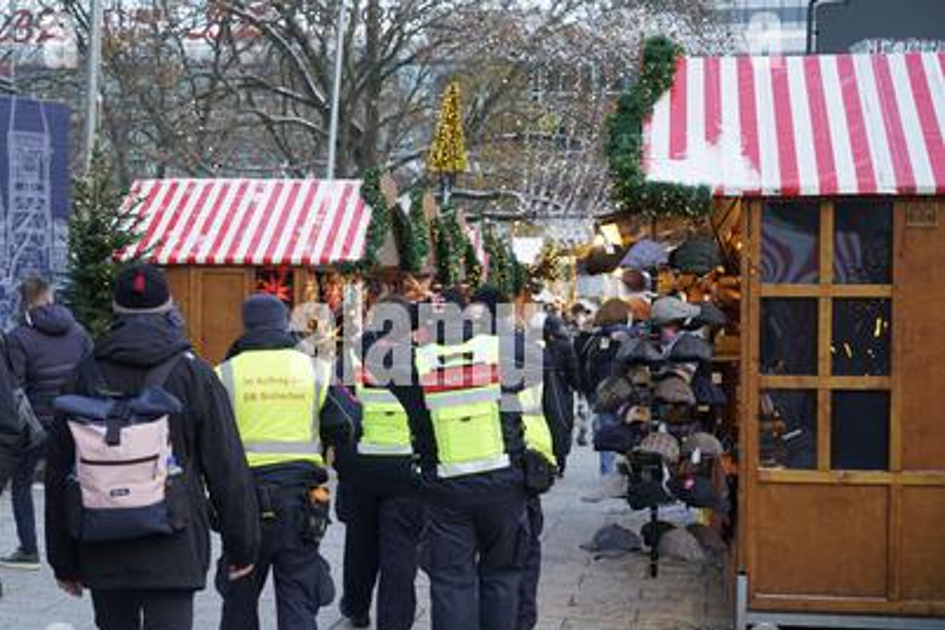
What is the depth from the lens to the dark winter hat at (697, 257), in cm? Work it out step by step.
Edges: (668, 255), (720, 255)
Actual span parallel to the image plane ≈ 35.1 cm
Span in the image = 720 − 668 = 52 px
Focal length ≈ 1440 px
Distance = focal length × actual span / span in the image = 1440 × 35.1 / 52 = 972.0 cm
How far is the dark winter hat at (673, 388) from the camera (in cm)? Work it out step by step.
Edges: (654, 391), (692, 391)
Actual span parallel to the image plane ≈ 25.7 cm
Span in the image = 692 − 654 = 38 px
Distance = focal length × actual span / span in the image = 1440 × 25.7 / 38 = 973.9 cm
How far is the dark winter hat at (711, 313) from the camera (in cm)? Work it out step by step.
Edges: (691, 321), (727, 321)
Actual span parallel to the image plane ≈ 25.0 cm
Span in the image = 727 − 691 = 36 px
Distance = focal length × actual span / span in the image = 1440 × 25.0 / 36 = 1000.0 cm
